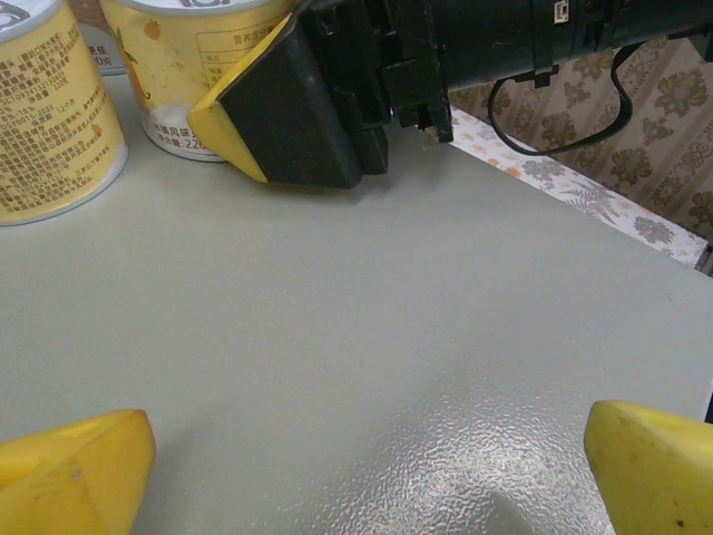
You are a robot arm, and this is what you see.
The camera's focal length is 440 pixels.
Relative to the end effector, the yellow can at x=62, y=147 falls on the left.
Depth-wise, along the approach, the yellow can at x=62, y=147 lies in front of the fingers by 84mm.
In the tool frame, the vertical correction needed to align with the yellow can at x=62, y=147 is 44mm up.
